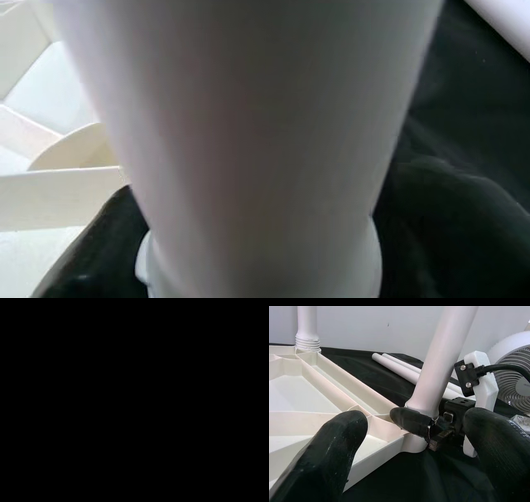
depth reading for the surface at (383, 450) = 0.182 meters
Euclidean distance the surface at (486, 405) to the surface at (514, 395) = 0.490 meters
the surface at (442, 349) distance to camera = 0.193 meters
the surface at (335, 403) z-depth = 0.262 meters
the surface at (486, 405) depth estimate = 0.177 meters
